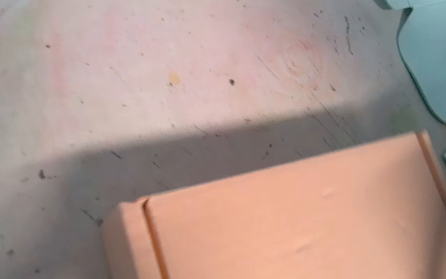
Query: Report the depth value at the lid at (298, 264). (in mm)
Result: 117 millimetres
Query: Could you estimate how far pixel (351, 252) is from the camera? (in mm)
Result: 131 millimetres
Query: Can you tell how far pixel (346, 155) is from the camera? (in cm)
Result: 14.8 centimetres
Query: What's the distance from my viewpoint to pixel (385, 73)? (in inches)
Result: 10.4 inches
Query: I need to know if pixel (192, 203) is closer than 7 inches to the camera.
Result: yes
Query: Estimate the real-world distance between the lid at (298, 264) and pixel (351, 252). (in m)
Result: 0.027 metres
